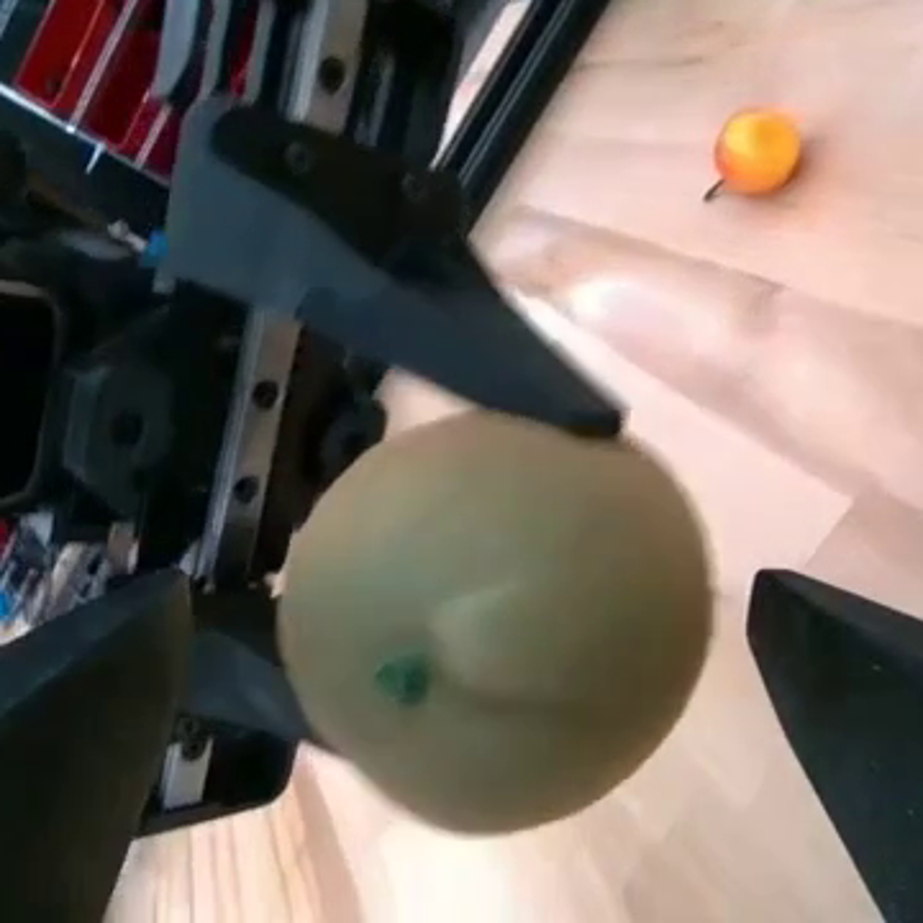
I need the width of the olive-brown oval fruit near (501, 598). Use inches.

2.0

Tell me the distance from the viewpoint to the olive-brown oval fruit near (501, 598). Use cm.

8.9

